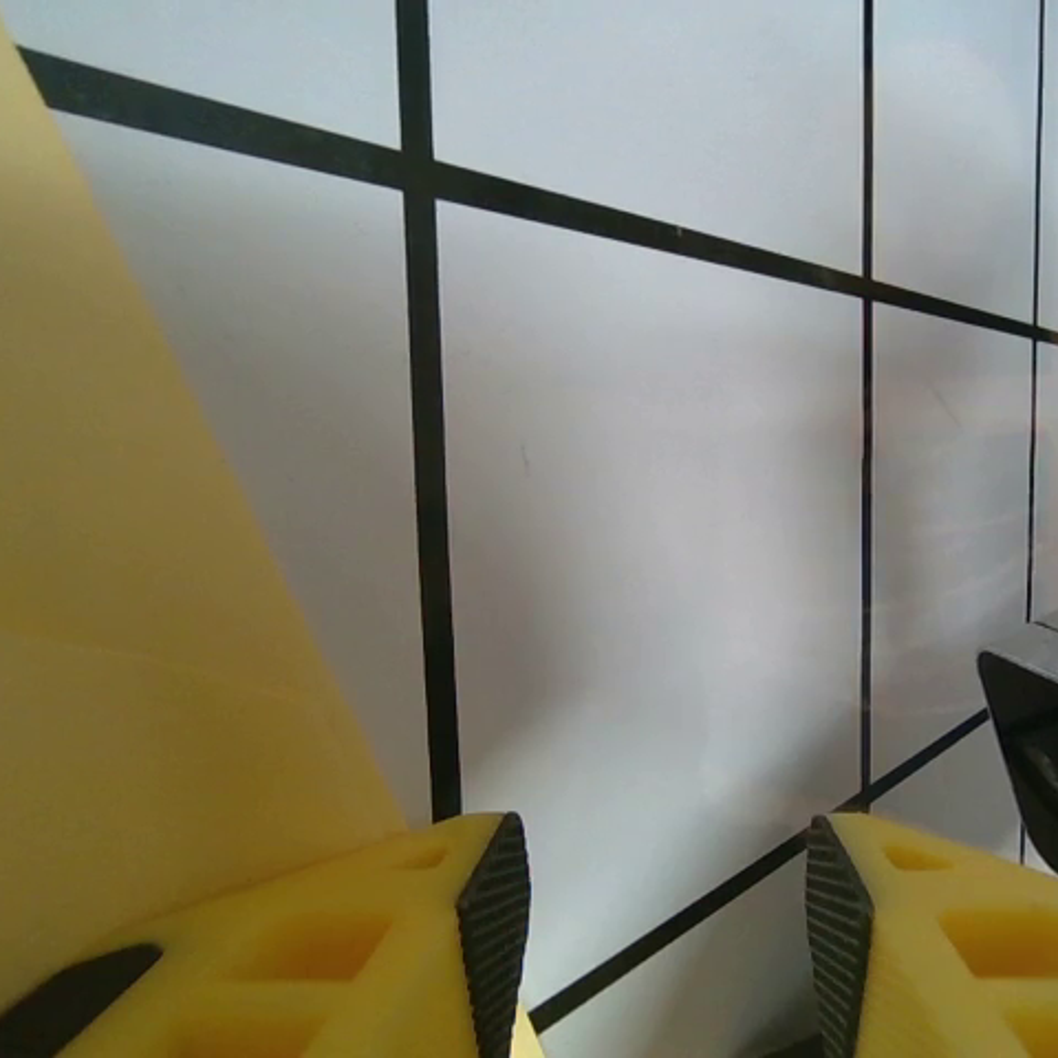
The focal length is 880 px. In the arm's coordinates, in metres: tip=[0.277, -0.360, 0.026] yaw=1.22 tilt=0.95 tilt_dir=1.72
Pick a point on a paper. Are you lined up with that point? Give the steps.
Paper: at (128, 552)
Going straight down, the gripper lands at: (533, 805)
Offset right in the image ≈ -0.043 m
Offset up in the image ≈ 0.034 m
Image right, in the arm's axes = (cos(yaw), sin(yaw)) = (cos(1.22), sin(1.22)) = (0.344, 0.939)
Image up, in the arm's axes = (-sin(yaw), cos(yaw)) = (-0.939, 0.344)
Move = offset right × image right + offset up × image up = -0.043 × (0.344, 0.939) + 0.034 × (-0.939, 0.344) = (-0.047, -0.029) m
Target = tip + move = (0.277, -0.360) + (-0.047, -0.029) = (0.230, -0.389) m
Distance to move = √((-0.047)² + (-0.029)²) = 0.055 m
Lined up (within 0.02 m)? 0.055 ≥ 0.02, so no
